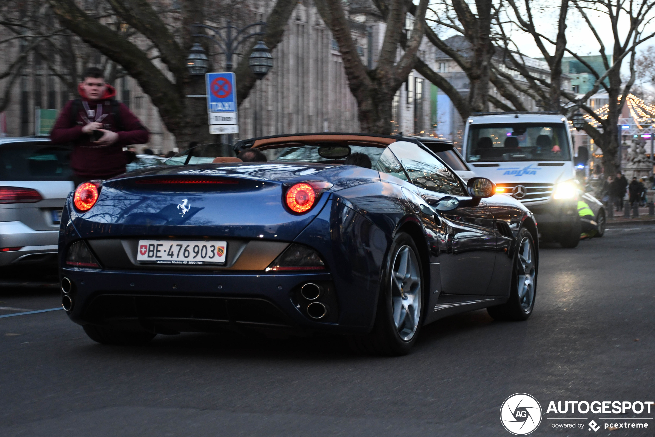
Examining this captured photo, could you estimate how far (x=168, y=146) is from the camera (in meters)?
57.8

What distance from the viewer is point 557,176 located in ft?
55.4

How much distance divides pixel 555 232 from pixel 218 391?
13.4m

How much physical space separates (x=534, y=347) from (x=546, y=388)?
1301 millimetres

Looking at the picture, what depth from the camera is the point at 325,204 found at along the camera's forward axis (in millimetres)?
4730

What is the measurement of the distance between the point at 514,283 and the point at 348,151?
1820 mm

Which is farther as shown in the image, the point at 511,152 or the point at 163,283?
the point at 511,152

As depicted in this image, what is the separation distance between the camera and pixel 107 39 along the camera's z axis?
17.0 meters

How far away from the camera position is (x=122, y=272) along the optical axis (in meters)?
4.85

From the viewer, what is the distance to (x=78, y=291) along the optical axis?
5.00 m

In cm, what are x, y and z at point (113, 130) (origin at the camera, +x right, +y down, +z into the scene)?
(-170, -70, 750)

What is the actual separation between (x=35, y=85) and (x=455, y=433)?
52344mm

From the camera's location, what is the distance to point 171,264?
4.77 m

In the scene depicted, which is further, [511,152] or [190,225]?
[511,152]

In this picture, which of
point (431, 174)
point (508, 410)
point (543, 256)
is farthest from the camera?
point (543, 256)

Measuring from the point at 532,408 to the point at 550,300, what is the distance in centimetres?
455

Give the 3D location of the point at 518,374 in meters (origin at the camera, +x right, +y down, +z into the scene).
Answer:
(0.99, 0.81, 4.88)

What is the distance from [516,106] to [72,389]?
36.5 m

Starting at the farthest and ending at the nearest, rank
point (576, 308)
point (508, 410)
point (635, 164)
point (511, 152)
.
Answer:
point (635, 164) → point (511, 152) → point (576, 308) → point (508, 410)

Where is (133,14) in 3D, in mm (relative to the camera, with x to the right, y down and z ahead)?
(-3665, -3855, 17797)

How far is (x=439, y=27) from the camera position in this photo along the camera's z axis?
33875 millimetres

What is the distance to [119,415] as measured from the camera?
3832 mm

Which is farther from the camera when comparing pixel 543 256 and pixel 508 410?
pixel 543 256
